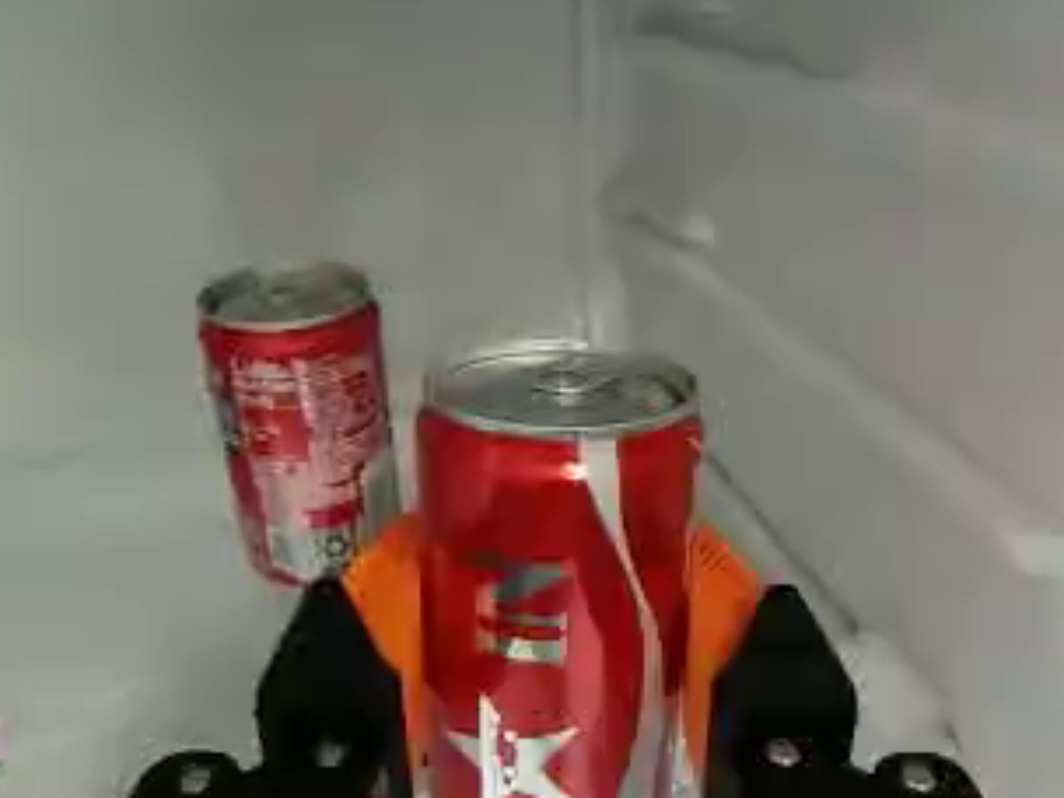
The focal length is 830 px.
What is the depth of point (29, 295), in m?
0.352
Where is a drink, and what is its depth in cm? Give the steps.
Location: (295, 337)
Endpoints: (221, 432), (388, 414)
Size in pixels = sqrt((388 - 221)^2 + (432 - 414)^2) = 168 px
True size ≈ 5.3 cm
Distance = focal length * true size / size in pixels = 830 * 5.3 / 168 = 26.2 cm
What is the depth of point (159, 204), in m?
0.355
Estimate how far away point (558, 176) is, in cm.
40.6
